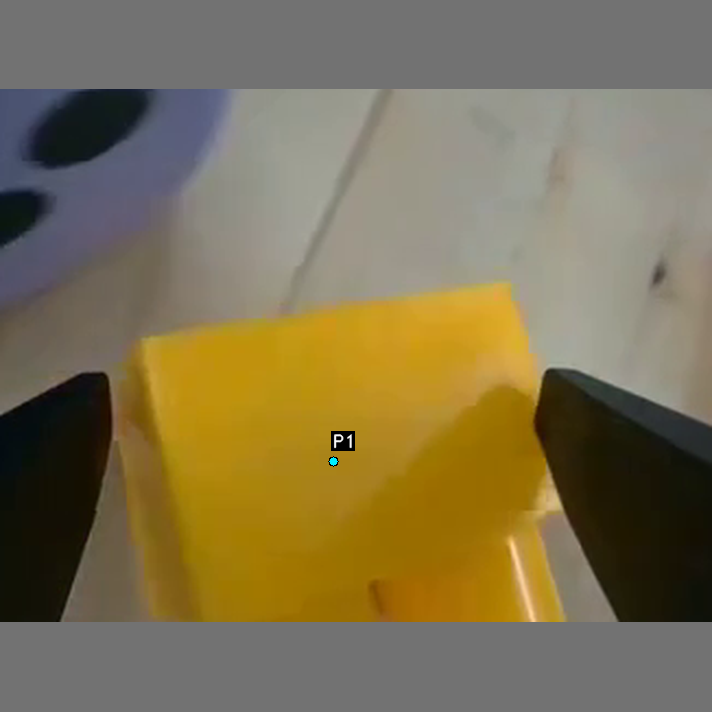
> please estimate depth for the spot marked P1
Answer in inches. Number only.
3.8
